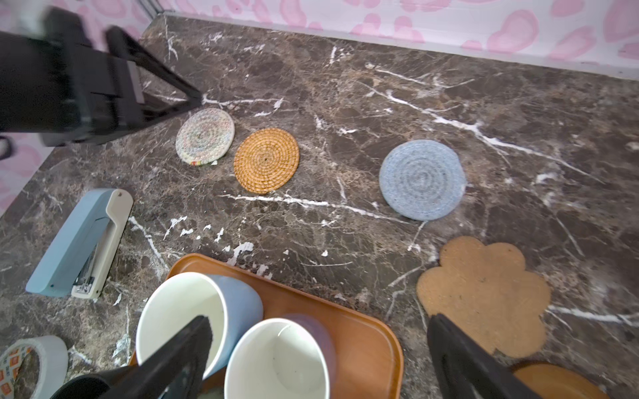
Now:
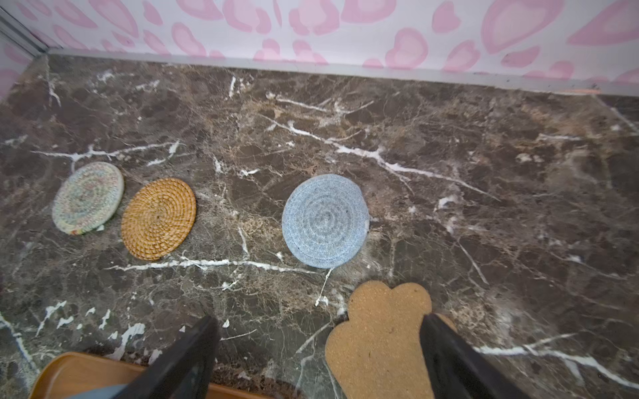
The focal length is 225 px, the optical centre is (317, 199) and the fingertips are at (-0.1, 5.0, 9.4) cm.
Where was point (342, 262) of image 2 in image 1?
[437, 217]
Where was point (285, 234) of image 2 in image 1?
[382, 187]
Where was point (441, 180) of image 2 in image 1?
[541, 157]
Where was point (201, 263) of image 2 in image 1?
[303, 202]
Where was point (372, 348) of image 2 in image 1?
[463, 291]
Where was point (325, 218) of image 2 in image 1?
[422, 177]
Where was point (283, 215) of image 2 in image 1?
[380, 171]
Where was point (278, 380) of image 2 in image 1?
[371, 305]
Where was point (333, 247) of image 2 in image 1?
[428, 203]
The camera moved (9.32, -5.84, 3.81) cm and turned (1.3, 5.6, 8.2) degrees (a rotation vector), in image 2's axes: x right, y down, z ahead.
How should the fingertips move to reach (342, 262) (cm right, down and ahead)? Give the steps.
Match in image 1: (437, 217)
Lens distortion: small
Without the rotation = (437, 217) rotated by (-1.3, -5.6, -8.2) degrees = (412, 206)
Parallax in x = 412 - 342 = 70 px
Pixels from centre = 412 - 317 = 95 px
Depth = (focal length * move right - pixels from centre * move ahead) / parallax = (225 * 9.32 - 95 * 3.81) / 70 = (2097 - 361.95) / 70 = 1735.05 / 70 = 24.8 cm
Right of the camera ~ 2.8 cm
Down from the camera ~ 6.6 cm
From the fingertips = (right, down, depth) - fingertips = (2.8, 6.6, 24.8) - (-0.1, 5.0, 9.4) = (2.9, 1.6, 15.4) cm
Between the fingers? no
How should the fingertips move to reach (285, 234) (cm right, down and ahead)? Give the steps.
Match in image 1: (382, 187)
Lens distortion: small
Without the rotation = (382, 187) rotated by (-1.3, -5.6, -8.2) degrees = (357, 185)
Parallax in x = 357 - 285 = 72 px
Pixels from centre = 357 - 317 = 40 px
Depth = (focal length * move right - pixels from centre * move ahead) / parallax = (225 * 9.32 - 40 * 3.81) / 72 = (2097 - 152.4) / 72 = 1944.6 / 72 = 27.0 cm
Right of the camera ~ -3.9 cm
Down from the camera ~ 4.0 cm
From the fingertips = (right, down, depth) - fingertips = (-3.9, 4.0, 27.0) - (-0.1, 5.0, 9.4) = (-3.8, -1.0, 17.6) cm
Between the fingers? no
